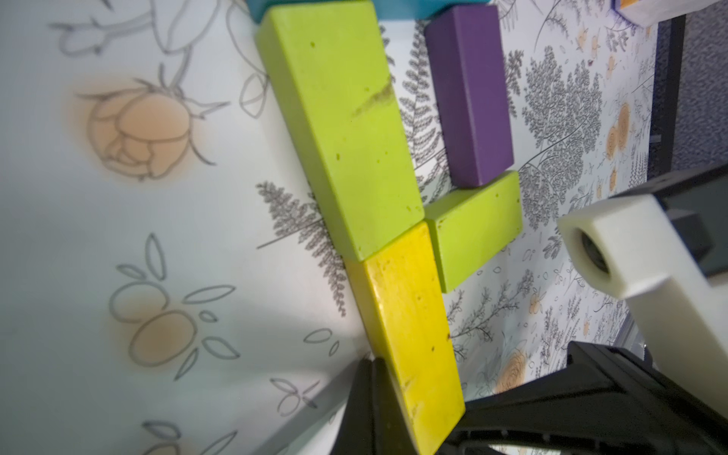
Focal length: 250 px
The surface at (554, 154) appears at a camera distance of 17.7cm.
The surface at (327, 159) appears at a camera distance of 6.4cm.
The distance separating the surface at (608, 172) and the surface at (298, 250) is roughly 32.3cm.
